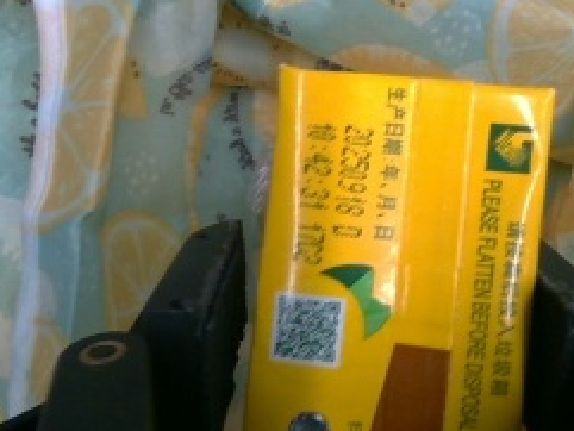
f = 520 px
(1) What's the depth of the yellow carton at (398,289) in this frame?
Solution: about 63 millimeters
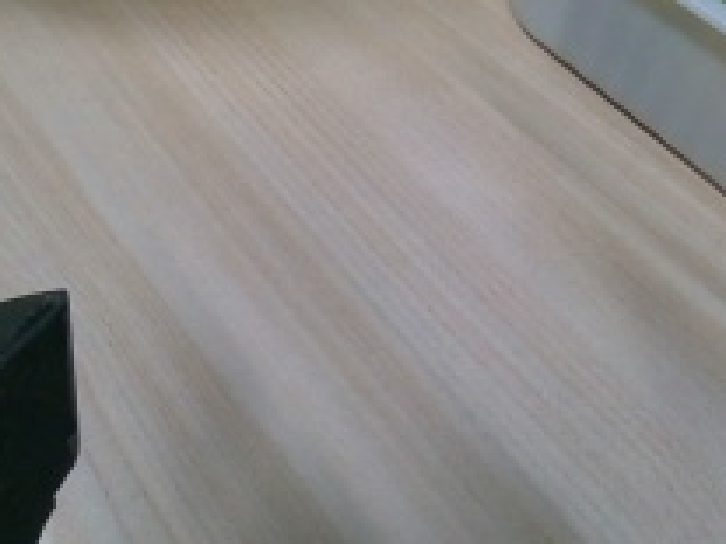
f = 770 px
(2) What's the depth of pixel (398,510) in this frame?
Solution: about 131 millimeters
